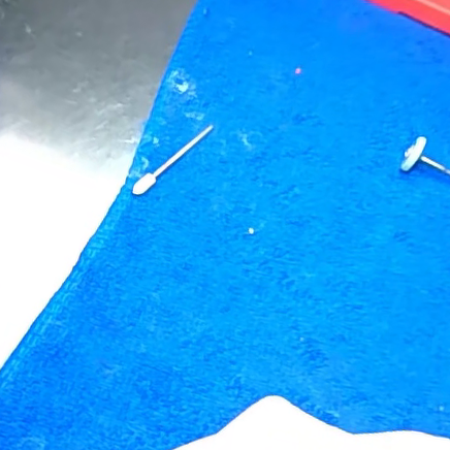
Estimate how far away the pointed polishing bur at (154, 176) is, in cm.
25.9
